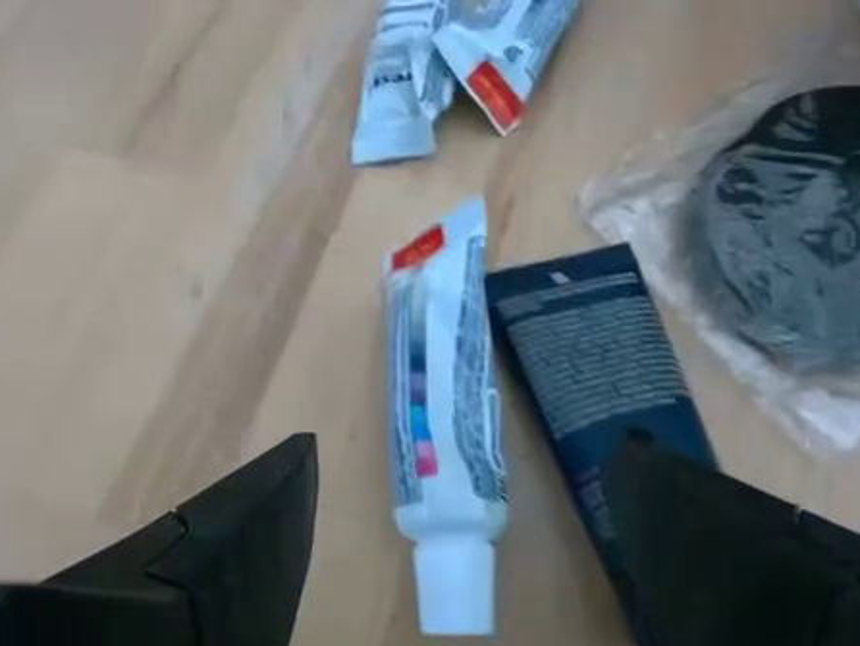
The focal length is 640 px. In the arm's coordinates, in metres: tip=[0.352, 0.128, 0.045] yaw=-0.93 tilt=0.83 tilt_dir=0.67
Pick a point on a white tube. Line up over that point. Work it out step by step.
White tube: pixel (448, 471)
Going straight down, the gripper lands at: (451, 499)
Error right in the image ≈ 0.000 m
Error up in the image ≈ 0.006 m
Image right, in the arm's axes = (cos(yaw), sin(yaw)) = (cos(-0.93), sin(-0.93)) = (0.598, -0.802)
Image up, in the arm's axes = (-sin(yaw), cos(yaw)) = (0.802, 0.598)
Move = error right * image right + error up * image up = 0.000 * (0.598, -0.802) + 0.006 * (0.802, 0.598) = (0.005, 0.004) m
Goal = tip + move = (0.352, 0.128) + (0.005, 0.004) = (0.357, 0.132) m
Distance to move = sqrt(0.005^2 + 0.004^2) = 0.006 m
Lined up to begin with (within 0.02 m)? 0.006 < 0.02, so yes
